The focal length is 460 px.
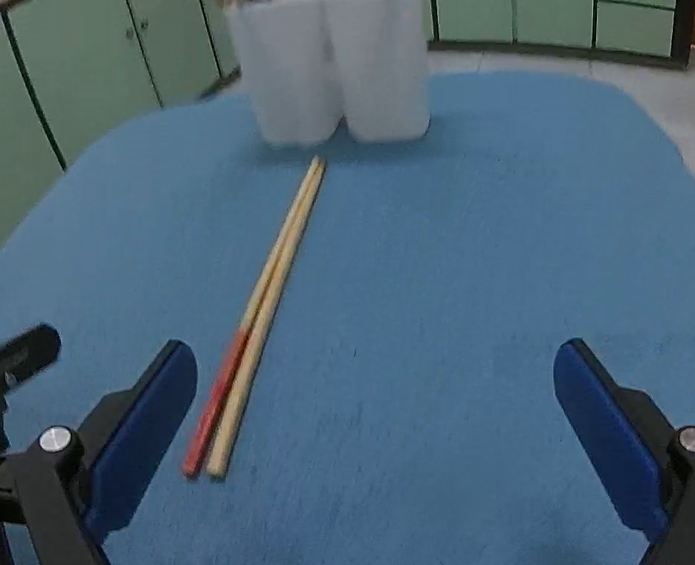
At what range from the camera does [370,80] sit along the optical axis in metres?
0.308

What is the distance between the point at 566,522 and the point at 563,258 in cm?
14.2

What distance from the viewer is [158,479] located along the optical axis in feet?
0.583

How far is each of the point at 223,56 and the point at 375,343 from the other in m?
2.077

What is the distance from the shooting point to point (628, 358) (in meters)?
0.177

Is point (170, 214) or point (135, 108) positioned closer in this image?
point (170, 214)

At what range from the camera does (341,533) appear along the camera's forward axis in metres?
0.153

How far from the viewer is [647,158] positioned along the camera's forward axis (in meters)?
0.277

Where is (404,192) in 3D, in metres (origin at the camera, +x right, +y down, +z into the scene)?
(0.037, -0.058, 0.291)

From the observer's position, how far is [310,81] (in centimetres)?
32.1

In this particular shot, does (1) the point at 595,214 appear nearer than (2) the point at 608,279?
No

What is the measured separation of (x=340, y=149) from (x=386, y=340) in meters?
0.187

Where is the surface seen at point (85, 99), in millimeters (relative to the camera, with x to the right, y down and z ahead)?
(-917, -588, 1286)

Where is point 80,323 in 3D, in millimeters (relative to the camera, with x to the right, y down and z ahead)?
(-170, 31, 255)

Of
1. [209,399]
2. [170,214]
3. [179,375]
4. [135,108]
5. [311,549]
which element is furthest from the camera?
[135,108]

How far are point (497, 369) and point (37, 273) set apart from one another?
0.330m

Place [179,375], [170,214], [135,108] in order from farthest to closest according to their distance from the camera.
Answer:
[135,108], [170,214], [179,375]

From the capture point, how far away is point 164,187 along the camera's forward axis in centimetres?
35.2

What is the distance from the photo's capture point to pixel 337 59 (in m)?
0.304

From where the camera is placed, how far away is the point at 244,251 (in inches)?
10.94

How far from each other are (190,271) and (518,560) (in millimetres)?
234

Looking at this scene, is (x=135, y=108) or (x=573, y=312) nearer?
(x=573, y=312)

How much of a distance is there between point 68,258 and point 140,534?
0.761ft
